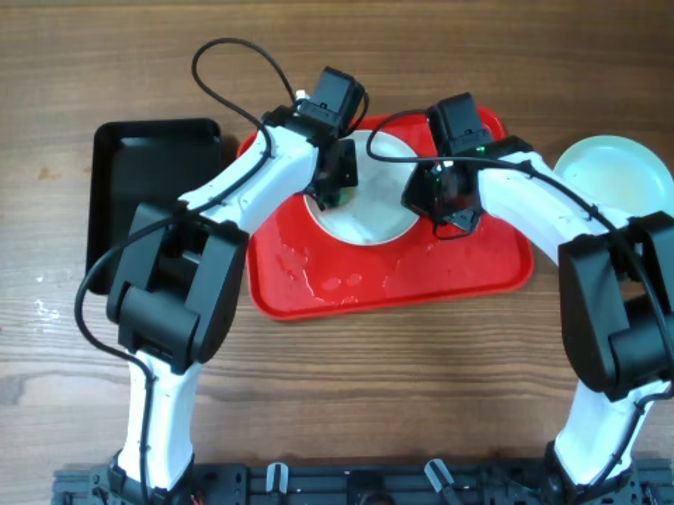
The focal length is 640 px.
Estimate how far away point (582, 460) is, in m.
0.65
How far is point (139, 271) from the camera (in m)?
0.52
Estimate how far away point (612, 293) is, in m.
0.48
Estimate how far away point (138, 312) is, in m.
0.53
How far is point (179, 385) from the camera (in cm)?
56.8
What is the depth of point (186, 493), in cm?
69.1
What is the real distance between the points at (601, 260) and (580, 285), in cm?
2.5
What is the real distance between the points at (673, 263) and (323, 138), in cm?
34.8
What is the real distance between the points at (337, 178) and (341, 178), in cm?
0.6
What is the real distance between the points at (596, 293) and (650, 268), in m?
0.08
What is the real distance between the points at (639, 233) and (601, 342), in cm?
9.7
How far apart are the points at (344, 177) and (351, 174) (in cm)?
1.0
